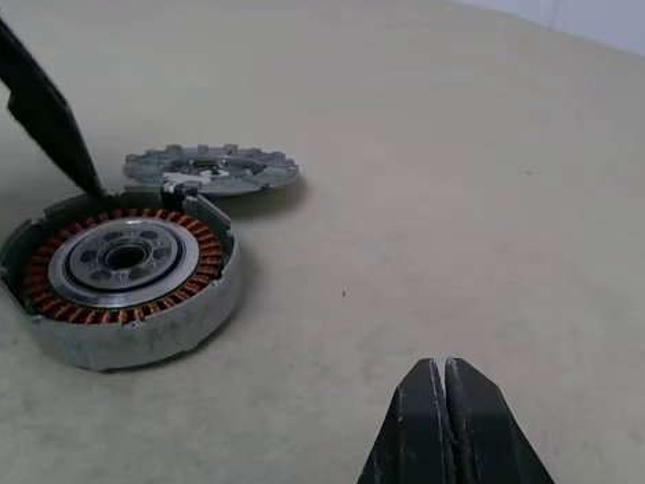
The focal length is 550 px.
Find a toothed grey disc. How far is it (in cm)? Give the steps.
Position in the image: (214, 170)
Opposite edges: (123, 170), (299, 170)
Size in pixels = 299 − 123 = 176 px
True size ≈ 8.3 cm
Distance from the camera = focal length × true size ÷ size in pixels = 550 × 8.3 ÷ 176 = 25.9 cm
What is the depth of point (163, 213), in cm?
23.2
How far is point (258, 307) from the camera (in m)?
0.218
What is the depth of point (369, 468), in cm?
7.4
